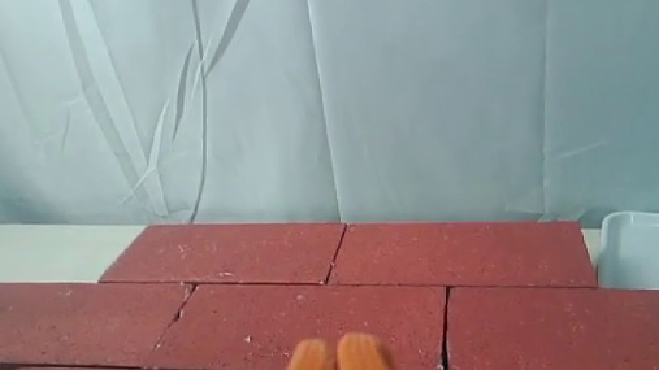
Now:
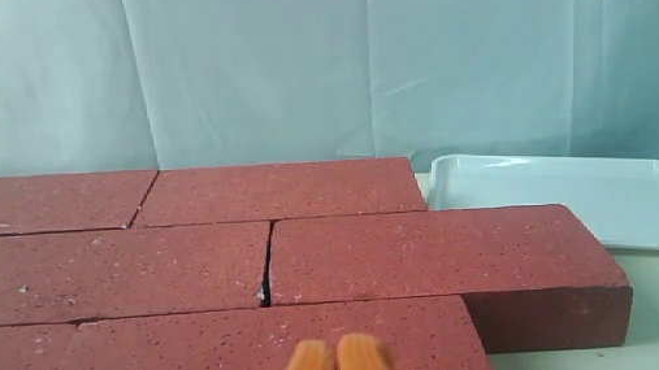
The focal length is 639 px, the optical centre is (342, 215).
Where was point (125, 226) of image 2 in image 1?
[322, 282]
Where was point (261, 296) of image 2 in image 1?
[441, 367]
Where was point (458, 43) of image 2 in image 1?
[636, 108]
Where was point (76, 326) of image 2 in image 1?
out of view
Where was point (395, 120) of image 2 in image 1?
[566, 178]
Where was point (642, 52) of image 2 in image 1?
out of view
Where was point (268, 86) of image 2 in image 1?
[444, 145]
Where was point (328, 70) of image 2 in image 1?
[502, 132]
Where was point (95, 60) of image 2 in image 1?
[295, 121]
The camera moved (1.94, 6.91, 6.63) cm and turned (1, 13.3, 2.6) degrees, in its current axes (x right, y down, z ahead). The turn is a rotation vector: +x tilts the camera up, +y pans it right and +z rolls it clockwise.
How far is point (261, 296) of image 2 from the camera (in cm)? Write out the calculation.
In image 1: (441, 367)
Lens distortion: small
Without the rotation = (441, 367) rotated by (-1, -13.3, -2.6) degrees = (299, 376)
Shift in y = 376 - 296 = 80 px
Pixels from centre = 376 - 215 = 161 px
Depth = (focal length * move down - pixels from centre * move ahead) / shift = (639 * 6.91 - 161 * 6.63) / 80 = (4415.49 - 1067.43) / 80 = 3348.06 / 80 = 41.9 cm
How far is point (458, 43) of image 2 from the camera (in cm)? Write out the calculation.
In image 1: (636, 108)
Lens distortion: small
Without the rotation = (636, 108) rotated by (-1, -13.3, -2.6) degrees = (466, 118)
Shift in y = 118 - 43 = 75 px
Pixels from centre = 118 - 215 = -97 px
Depth = (focal length * move down - pixels from centre * move ahead) / shift = (639 * 6.91 - (-97) * 6.63) / 75 = (4415.49 - (-643.11)) / 75 = 5058.6 / 75 = 67.4 cm
